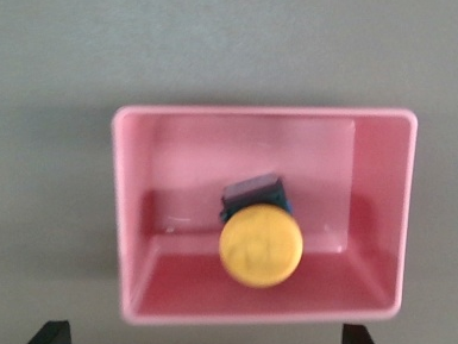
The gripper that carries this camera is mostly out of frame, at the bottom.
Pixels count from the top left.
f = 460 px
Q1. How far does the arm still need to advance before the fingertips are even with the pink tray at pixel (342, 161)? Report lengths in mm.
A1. 135

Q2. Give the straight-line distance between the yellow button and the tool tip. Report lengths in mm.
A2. 60

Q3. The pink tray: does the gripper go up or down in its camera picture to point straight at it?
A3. up

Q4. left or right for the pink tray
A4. right

